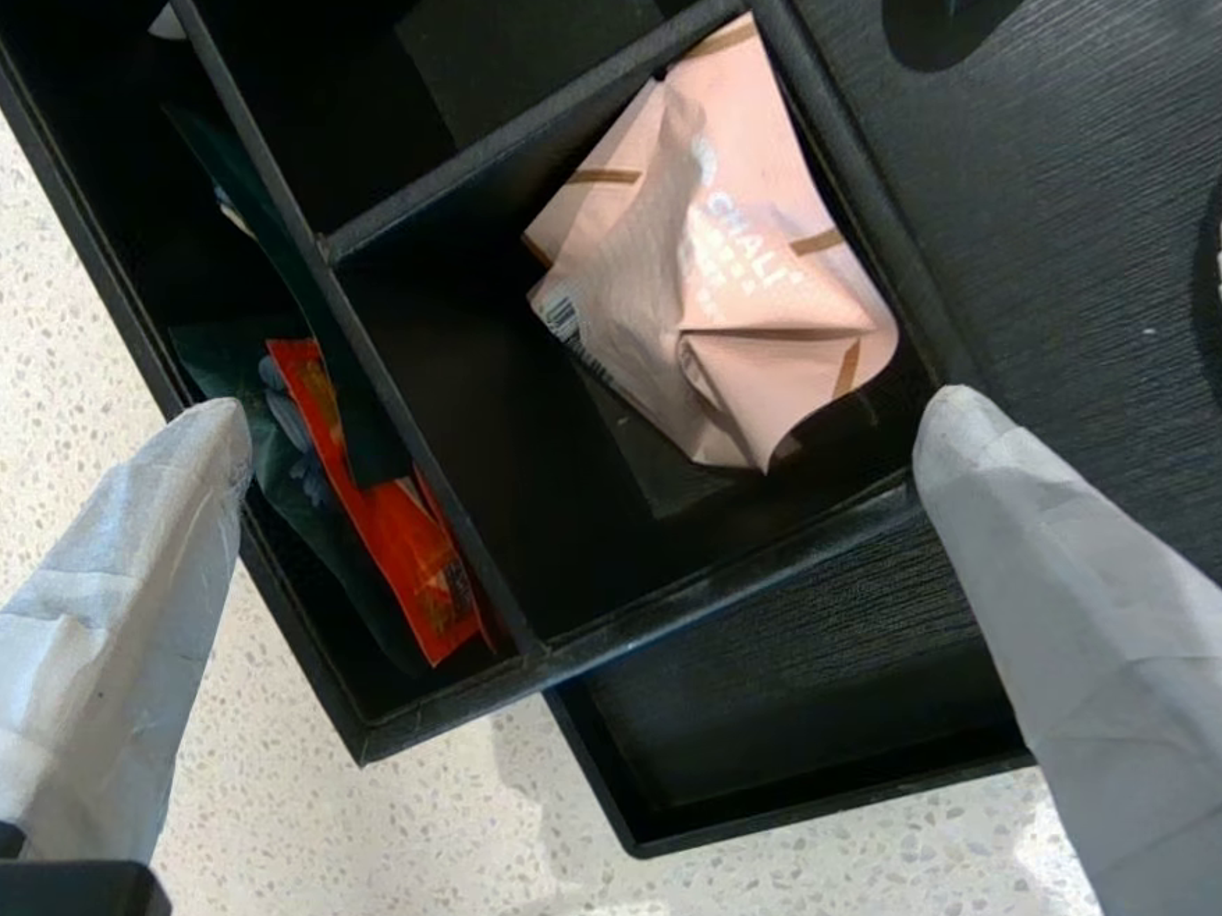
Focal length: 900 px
<question>left or right: which way does the pale pink sachet go to reach the compartmented box near (418, 88)?</question>
<answer>Left.</answer>
<question>Which way must the pale pink sachet move to reach the orange packet, left or right?</question>
<answer>Left.</answer>
<question>Would you say the pale pink sachet is wider than 130 millimetres? (yes/no)</question>
<answer>No.</answer>
<question>Tell me whether the pale pink sachet needs to go down or up in the image to reach the orange packet.</question>
<answer>Down.</answer>
